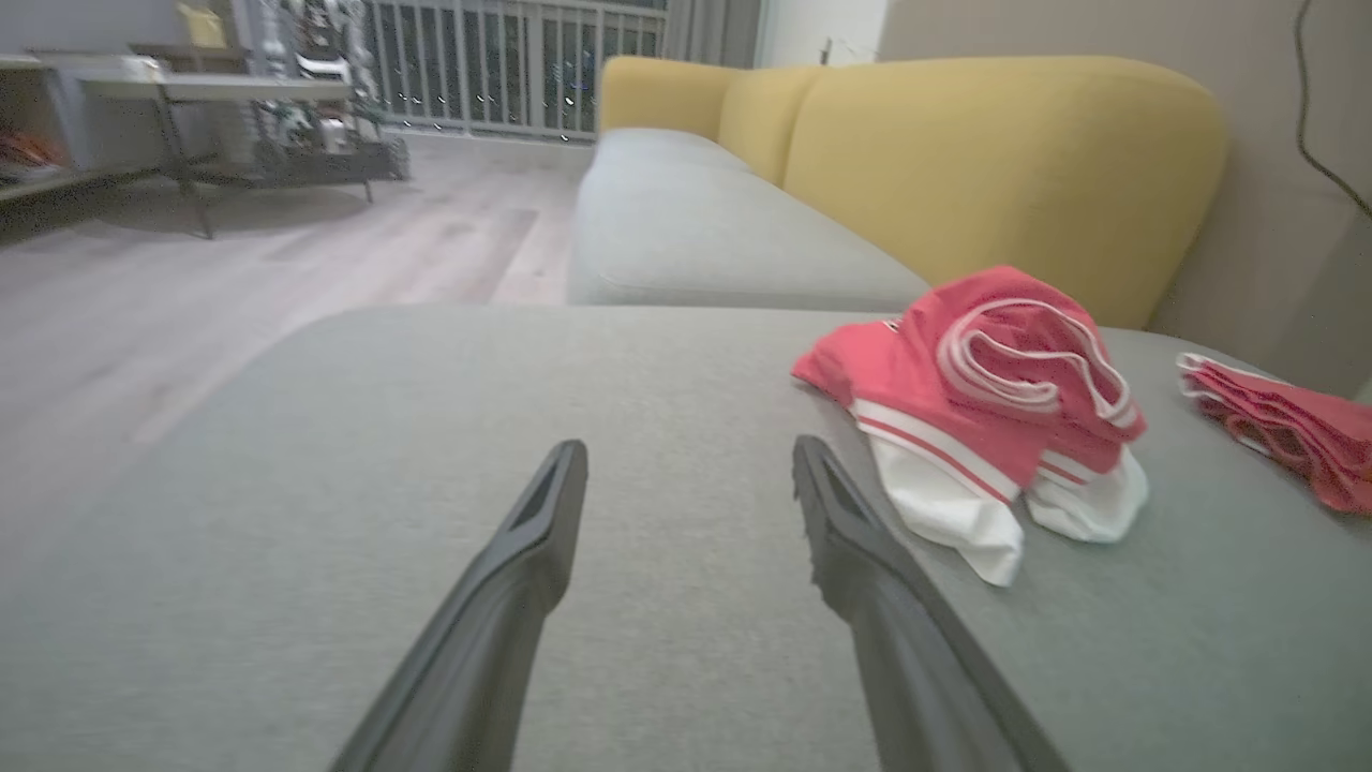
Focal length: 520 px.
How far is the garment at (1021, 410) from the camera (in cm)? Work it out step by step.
True span ≈ 13.5 cm
Edges: (883, 486), (1110, 363)
Span in pixels = sqrt((1110 - 883)^2 + (486 - 363)^2) = 258 px
Distance from the camera = focal length * true span / span in pixels = 520 * 13.5 / 258 = 27.2 cm
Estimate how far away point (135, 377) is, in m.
0.986
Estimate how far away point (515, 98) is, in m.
3.623
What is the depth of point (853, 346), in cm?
33.4
